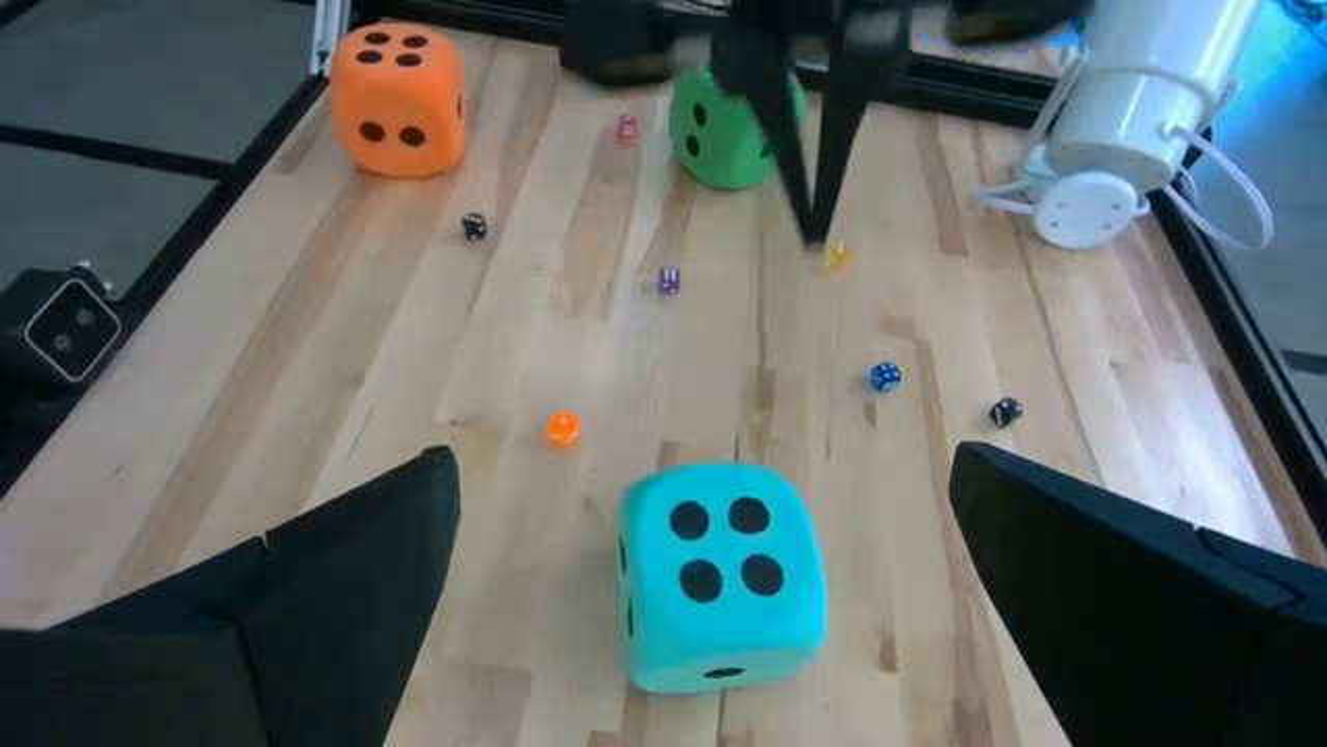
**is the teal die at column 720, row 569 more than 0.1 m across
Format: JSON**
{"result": false}

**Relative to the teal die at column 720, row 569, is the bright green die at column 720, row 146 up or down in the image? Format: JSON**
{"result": "up"}

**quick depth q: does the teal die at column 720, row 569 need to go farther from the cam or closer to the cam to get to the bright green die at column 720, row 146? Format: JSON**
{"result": "farther"}

